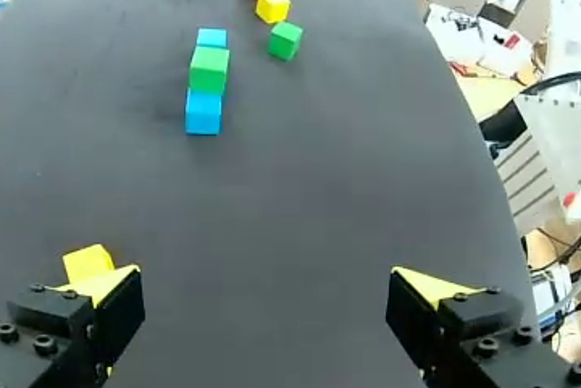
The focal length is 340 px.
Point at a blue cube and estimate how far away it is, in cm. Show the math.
Location: (204, 109)
Edges: (204, 92), (204, 134)
Size in pixels = 134 − 92 = 42 px
True size ≈ 3.8 cm
Distance = focal length × true size / size in pixels = 340 × 3.8 / 42 = 30.8 cm
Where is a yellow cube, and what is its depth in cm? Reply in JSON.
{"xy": [271, 4], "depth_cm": 40.4}
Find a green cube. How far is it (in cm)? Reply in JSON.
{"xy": [210, 60], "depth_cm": 28.2}
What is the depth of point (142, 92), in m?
0.326
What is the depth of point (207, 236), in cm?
25.6
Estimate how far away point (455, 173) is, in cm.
33.5
